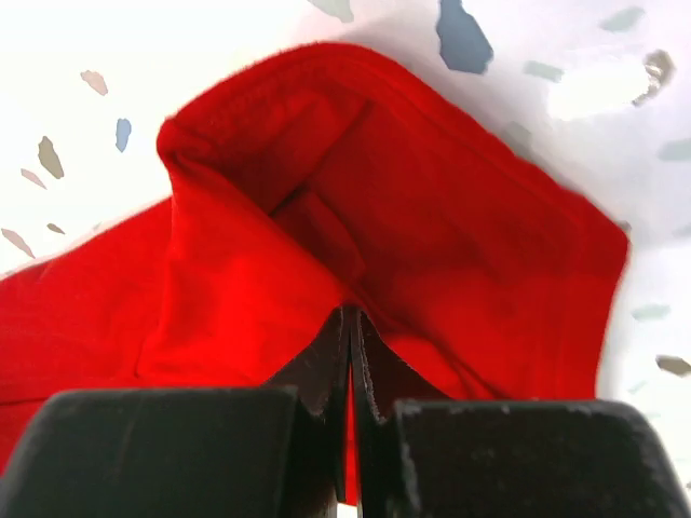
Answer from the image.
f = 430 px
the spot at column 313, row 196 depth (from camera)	148 millimetres
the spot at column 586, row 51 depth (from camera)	108 millimetres
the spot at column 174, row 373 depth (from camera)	234 millimetres
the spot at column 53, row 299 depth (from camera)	229 millimetres
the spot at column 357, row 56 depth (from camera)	112 millimetres
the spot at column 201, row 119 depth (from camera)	123 millimetres
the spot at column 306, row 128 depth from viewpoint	129 millimetres
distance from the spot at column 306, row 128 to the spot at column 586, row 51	79 millimetres
